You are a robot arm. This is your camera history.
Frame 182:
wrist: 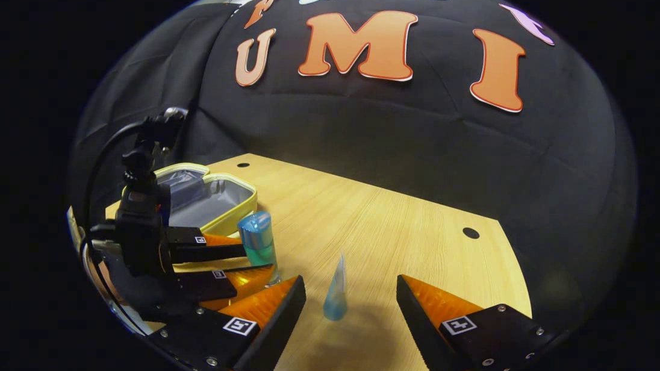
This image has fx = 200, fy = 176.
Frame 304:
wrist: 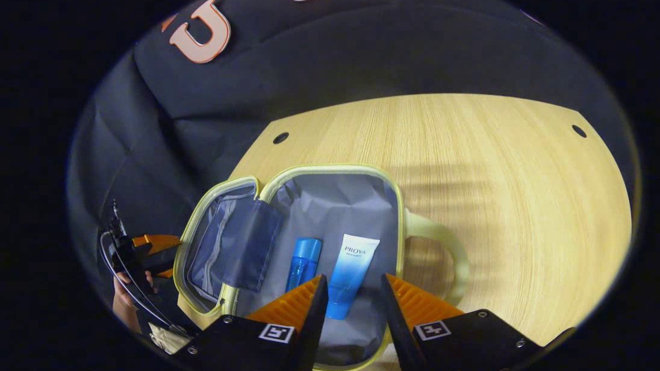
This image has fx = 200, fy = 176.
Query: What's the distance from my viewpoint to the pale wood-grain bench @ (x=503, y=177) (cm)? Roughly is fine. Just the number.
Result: 21
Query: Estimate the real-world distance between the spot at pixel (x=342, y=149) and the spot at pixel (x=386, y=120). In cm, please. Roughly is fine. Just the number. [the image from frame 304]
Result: 13
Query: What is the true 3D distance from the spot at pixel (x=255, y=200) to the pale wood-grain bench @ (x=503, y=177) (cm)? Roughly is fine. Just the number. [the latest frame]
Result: 38
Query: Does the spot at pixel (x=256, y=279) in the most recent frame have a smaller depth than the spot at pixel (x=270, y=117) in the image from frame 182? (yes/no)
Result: yes
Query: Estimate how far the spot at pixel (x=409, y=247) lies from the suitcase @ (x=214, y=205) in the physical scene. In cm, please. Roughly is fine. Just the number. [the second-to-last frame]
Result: 47
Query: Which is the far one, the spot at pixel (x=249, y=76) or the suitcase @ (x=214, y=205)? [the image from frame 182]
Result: spot at pixel (x=249, y=76)
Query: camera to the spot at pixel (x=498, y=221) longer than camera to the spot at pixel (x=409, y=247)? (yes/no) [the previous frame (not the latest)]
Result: yes
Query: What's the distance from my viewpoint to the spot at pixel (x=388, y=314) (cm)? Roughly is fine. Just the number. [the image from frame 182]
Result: 21
